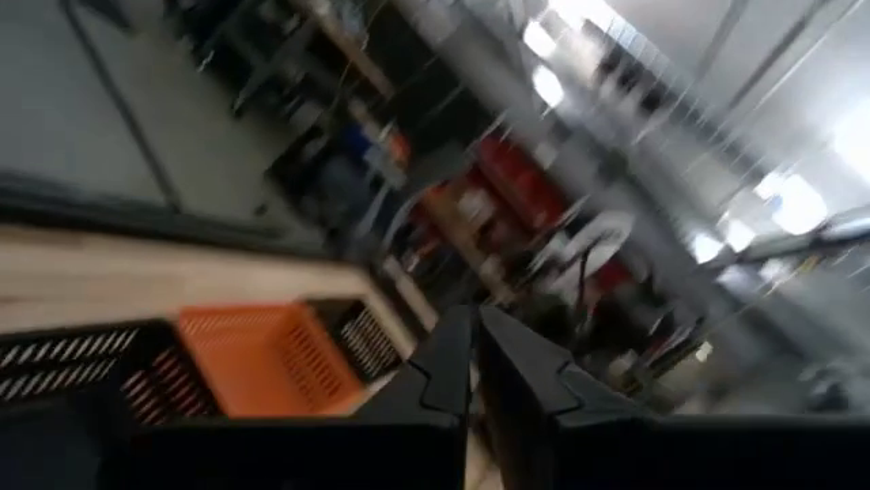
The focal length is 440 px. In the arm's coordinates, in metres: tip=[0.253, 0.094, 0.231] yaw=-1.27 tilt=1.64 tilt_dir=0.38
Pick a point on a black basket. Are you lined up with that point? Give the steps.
Black basket: pixel (103, 380)
Where the gripper would land, going straight down: below the image
Offset right in the image ≈ -0.069 m
Offset up in the image ≈ 0.149 m
Image right, in the arm's axes = (cos(yaw), sin(yaw)) = (cos(-1.27), sin(-1.27)) = (0.296, -0.955)
Image up, in the arm's axes = (-sin(yaw), cos(yaw)) = (0.955, 0.296)
Move = offset right × image right + offset up × image up = -0.069 × (0.296, -0.955) + 0.149 × (0.955, 0.296) = (0.122, 0.110) m
Goal = tip + move = (0.253, 0.094) + (0.122, 0.110) = (0.375, 0.204) m
Distance to move = √(0.122² + 0.110²) = 0.164 m
Lined up (within 0.02 m)? 0.164 ≥ 0.02, so no
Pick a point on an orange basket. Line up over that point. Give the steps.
Orange basket: pixel (276, 369)
Where the gripper would land, going straight down: below the image
Offset right in the image ≈ 0.019 m
Offset up in the image ≈ 0.283 m
Image right, in the arm's axes = (cos(yaw), sin(yaw)) = (cos(-1.27), sin(-1.27)) = (0.296, -0.955)
Image up, in the arm's axes = (-sin(yaw), cos(yaw)) = (0.955, 0.296)
Move = offset right × image right + offset up × image up = 0.019 × (0.296, -0.955) + 0.283 × (0.955, 0.296) = (0.276, 0.066) m
Goal = tip + move = (0.253, 0.094) + (0.276, 0.066) = (0.529, 0.160) m
Distance to move = √(0.276² + 0.066²) = 0.284 m
Already lined up (within 0.02 m)? 0.284 ≥ 0.02, so no
